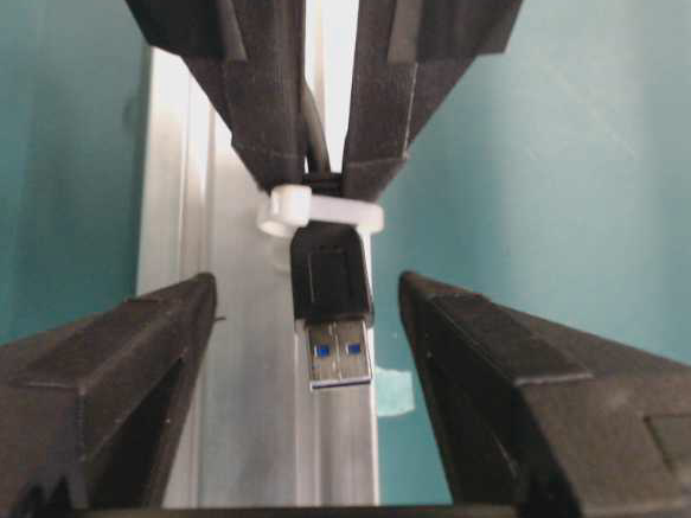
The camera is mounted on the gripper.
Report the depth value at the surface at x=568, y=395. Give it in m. 0.083 metres or so.
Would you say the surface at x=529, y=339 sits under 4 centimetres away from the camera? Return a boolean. false
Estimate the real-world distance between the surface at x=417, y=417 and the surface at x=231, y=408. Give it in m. Straight line: 0.051 metres.
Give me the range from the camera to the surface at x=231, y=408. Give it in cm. I'd say 19.2 centimetres.
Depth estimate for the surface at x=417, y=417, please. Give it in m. The depth is 0.206 metres.
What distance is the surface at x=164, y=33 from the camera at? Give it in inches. The camera is 4.3 inches from the surface at x=164, y=33.
